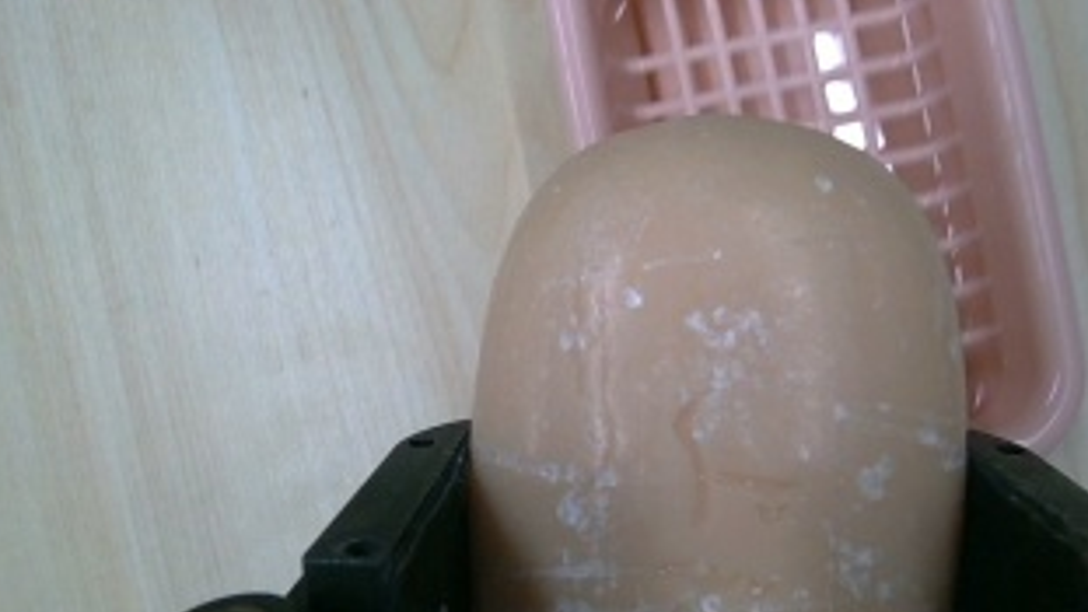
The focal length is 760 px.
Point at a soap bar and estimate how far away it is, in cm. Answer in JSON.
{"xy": [718, 428], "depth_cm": 7.0}
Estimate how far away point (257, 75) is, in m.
0.172
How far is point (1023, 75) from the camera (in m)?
0.138
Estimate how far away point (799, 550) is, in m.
0.071
